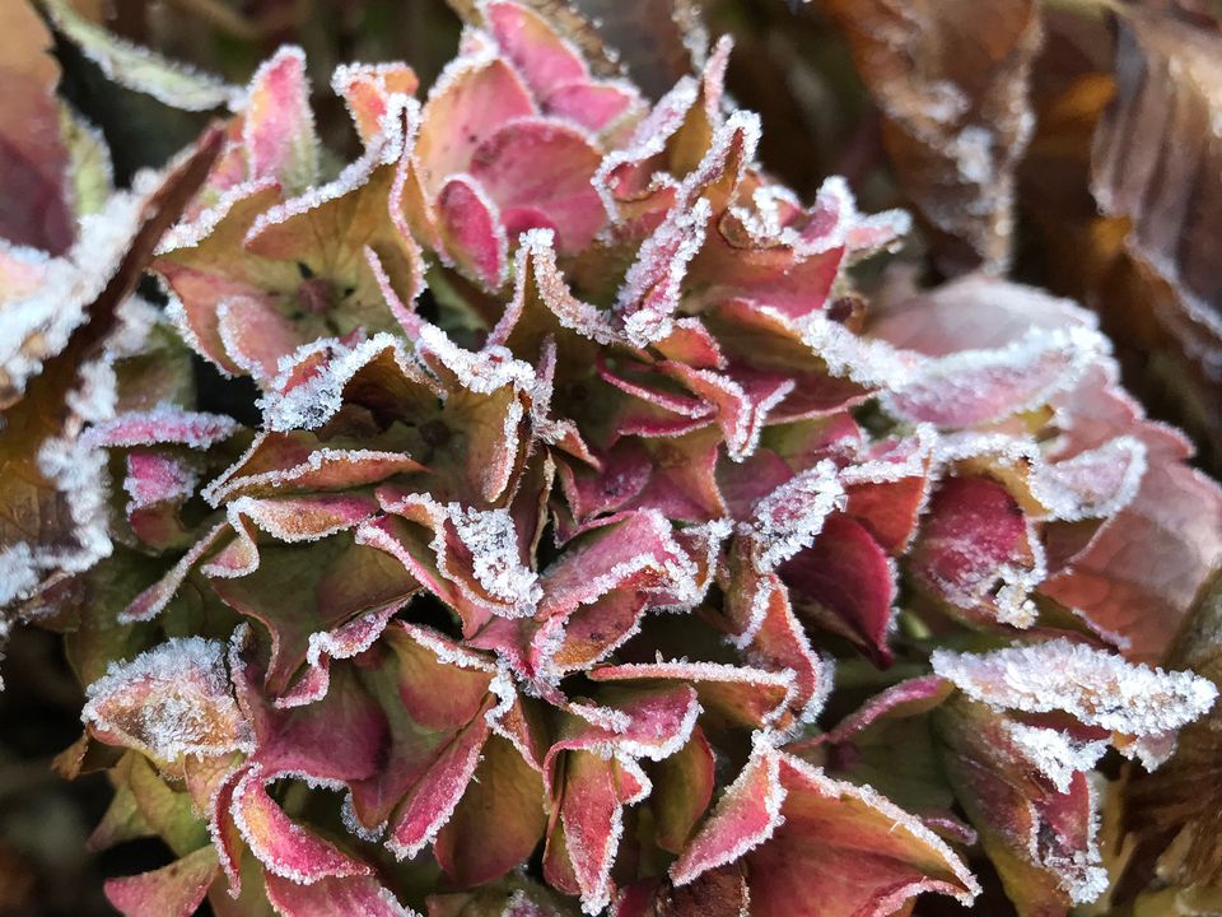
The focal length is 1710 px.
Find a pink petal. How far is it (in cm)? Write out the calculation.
Position in the image: (162, 429)
Edges: (82, 436), (238, 427)
Apparent size = √((238 − 82)² + (436 − 427)²) = 156 px
Actual size ≈ 1.6 cm
Depth = focal length × actual size / apparent size = 1710 × 1.6 / 156 = 17.5 cm
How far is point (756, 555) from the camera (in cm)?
16.9
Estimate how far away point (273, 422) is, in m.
0.167
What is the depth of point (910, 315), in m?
0.224
